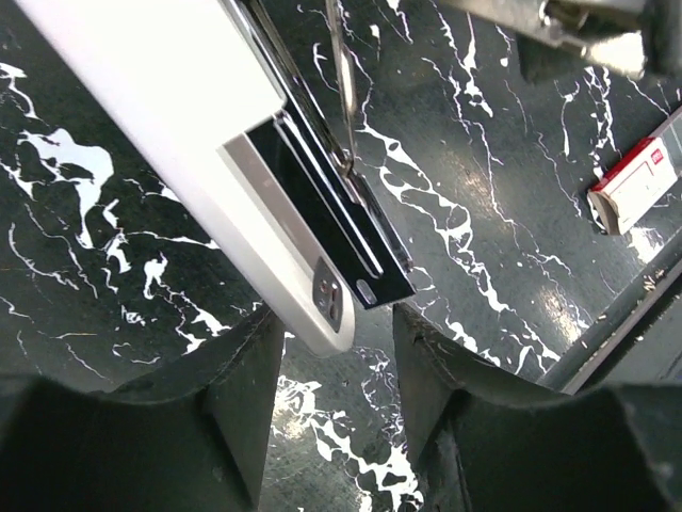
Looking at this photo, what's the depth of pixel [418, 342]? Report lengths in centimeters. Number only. 10.5
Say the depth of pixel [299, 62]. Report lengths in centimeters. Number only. 22.7
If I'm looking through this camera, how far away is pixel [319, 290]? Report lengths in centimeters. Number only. 10.0
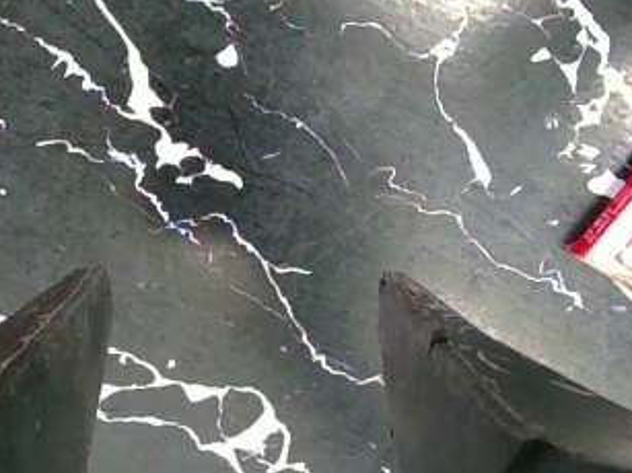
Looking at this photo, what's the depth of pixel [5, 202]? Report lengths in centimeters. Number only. 22.6
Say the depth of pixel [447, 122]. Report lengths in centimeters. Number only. 22.1
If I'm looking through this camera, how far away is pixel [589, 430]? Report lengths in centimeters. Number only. 7.9
